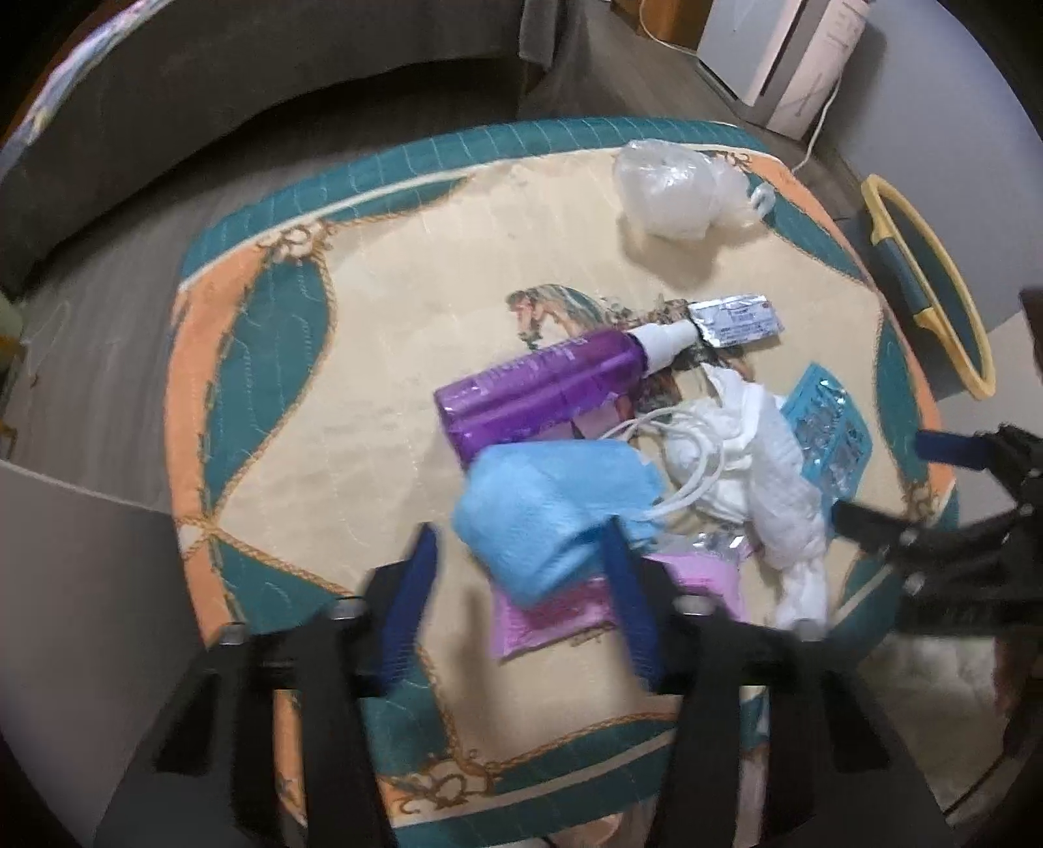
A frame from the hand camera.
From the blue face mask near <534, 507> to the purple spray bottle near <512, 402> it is 4.5 cm.
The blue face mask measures 4.9 cm across.
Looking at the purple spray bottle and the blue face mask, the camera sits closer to the blue face mask.
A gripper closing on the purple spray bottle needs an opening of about 3.0 cm.
